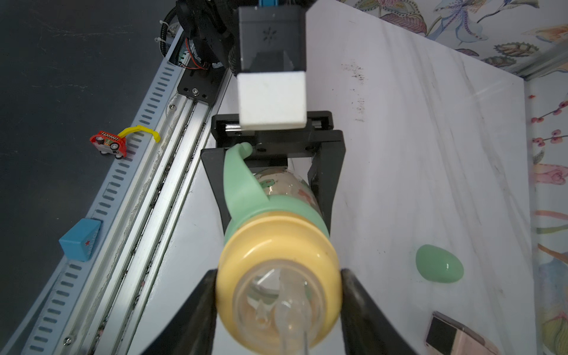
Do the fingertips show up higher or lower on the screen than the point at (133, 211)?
Lower.
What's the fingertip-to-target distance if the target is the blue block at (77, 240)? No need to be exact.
Approx. 33 cm.
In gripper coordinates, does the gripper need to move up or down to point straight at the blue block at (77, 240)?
Down.
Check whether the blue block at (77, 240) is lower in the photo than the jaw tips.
No.
